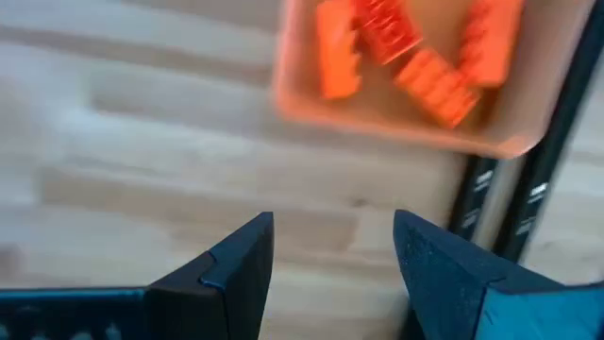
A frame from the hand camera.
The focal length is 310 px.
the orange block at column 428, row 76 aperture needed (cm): 3.6
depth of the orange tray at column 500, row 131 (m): 0.240
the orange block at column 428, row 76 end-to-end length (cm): 6.3
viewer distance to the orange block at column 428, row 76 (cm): 23.9
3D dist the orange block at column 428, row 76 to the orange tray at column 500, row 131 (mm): 72
